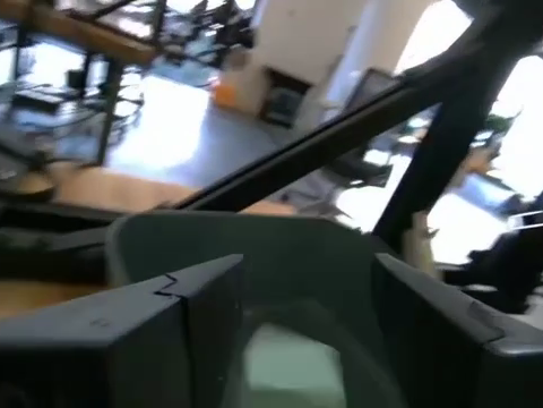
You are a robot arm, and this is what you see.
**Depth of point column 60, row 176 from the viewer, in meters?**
~0.352 m

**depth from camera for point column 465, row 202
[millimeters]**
~3775 mm

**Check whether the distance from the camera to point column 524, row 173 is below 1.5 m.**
no

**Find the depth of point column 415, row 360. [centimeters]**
~7.8 cm

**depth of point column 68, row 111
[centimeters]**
~208.8 cm

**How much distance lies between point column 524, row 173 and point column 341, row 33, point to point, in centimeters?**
~237.1 cm

